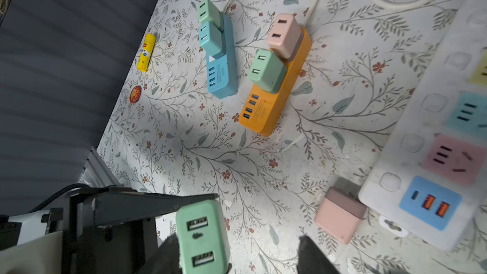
[request] Which way, rightward or leftward in the camera's view, must the plug at 203,242 be slid to knock into the white power strip at 455,114? Answer in JSON.
[reply] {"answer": "rightward"}
[request] If a vertical crop line were drawn between the white power strip at 455,114 and the plug at 203,242, which side, right or left, should you keep to retain the plug at 203,242? Answer in JSON.
[reply] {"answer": "left"}
[request] Going from the top of the image toward the bottom, which do you get to later: the white power strip at 455,114 or the plug at 203,242? Answer in JSON.
[reply] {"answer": "the plug"}
